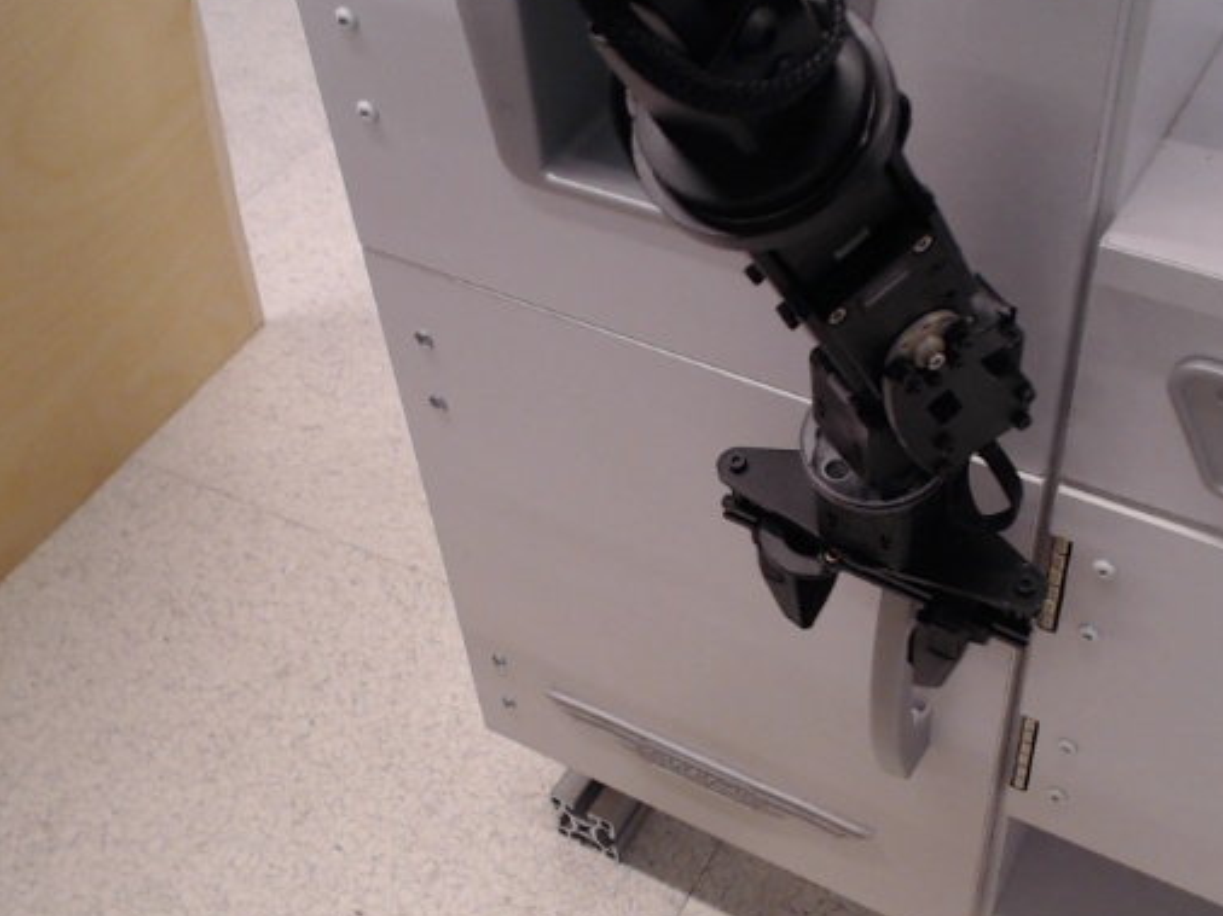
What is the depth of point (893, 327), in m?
0.311
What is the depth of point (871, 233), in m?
0.297
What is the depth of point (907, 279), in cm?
30.2
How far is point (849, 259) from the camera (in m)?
0.297
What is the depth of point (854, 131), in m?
0.258
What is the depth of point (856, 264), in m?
0.296
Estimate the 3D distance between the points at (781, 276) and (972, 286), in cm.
5.2
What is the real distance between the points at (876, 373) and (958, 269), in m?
0.029
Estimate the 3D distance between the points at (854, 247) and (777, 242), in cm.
2.5
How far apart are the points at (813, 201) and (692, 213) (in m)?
0.023
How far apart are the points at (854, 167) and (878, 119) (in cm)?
0.9
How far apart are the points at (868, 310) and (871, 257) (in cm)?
1.2
